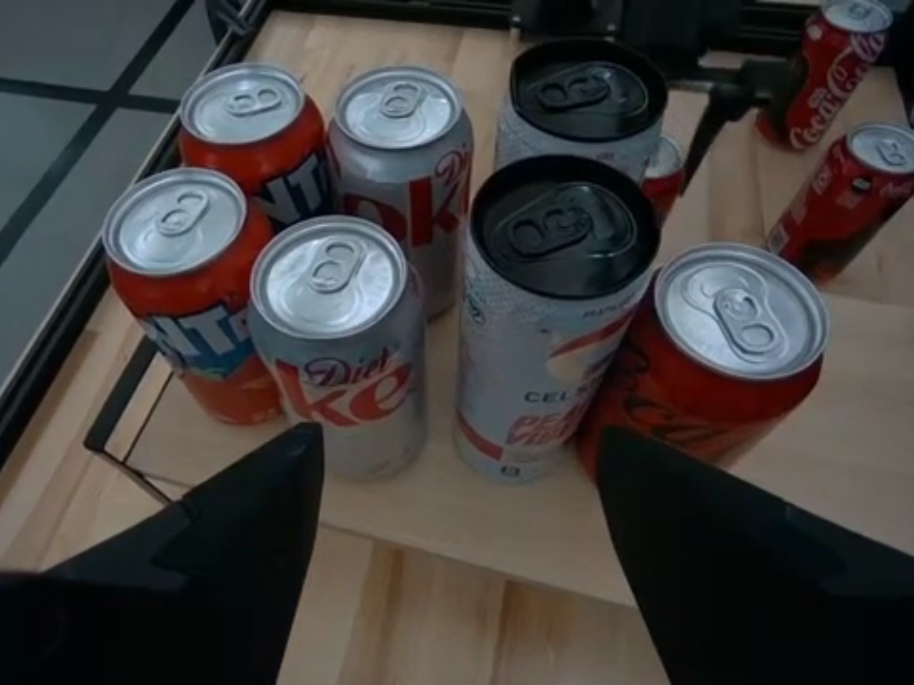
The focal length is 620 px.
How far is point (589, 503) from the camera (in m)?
0.287
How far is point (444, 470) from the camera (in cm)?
29.8
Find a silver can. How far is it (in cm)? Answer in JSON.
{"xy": [336, 320], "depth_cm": 19.8}
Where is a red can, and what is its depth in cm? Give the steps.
Pixel: (834, 58)
Opposite edges: (797, 55), (854, 89)
Apparent size = √((854 − 797)² + (89 − 55)²) = 66 px
Physical size ≈ 6.0 cm
Depth = focal length × physical size ÷ apparent size = 620 × 6.0 ÷ 66 = 56.4 cm
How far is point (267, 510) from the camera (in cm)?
7.5
